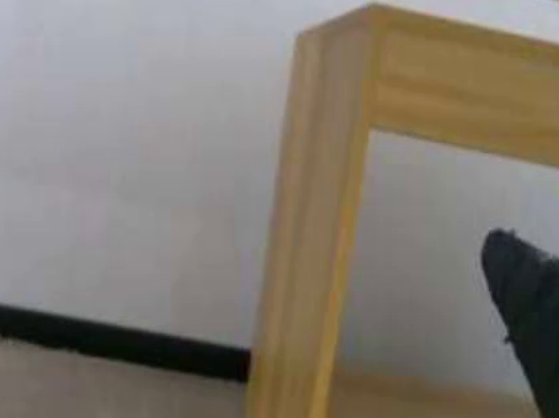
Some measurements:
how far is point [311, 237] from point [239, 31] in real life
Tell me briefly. My estimate is 45.5 cm.
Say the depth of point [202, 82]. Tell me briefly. It's 111.8 cm away.
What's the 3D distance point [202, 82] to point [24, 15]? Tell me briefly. Just about 31.6 cm.
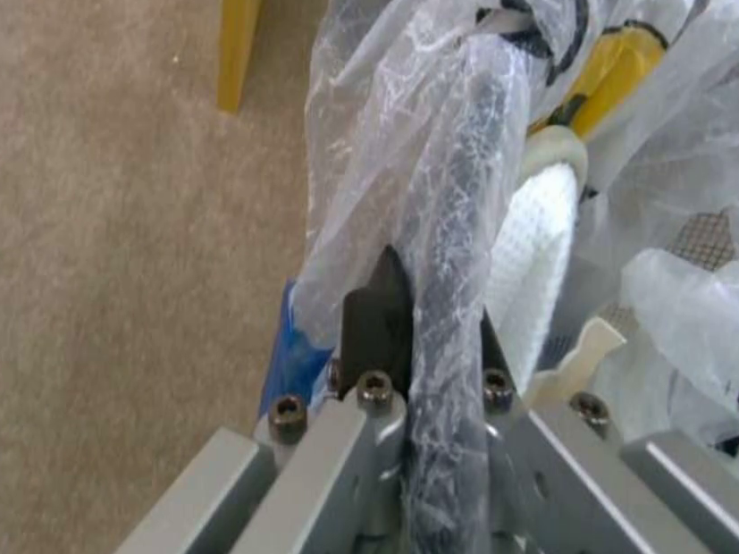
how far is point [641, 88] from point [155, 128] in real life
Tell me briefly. My estimate is 46.1 cm.
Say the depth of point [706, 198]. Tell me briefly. It's 16.9 cm away.
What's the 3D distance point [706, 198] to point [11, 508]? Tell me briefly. Just about 44.6 cm.
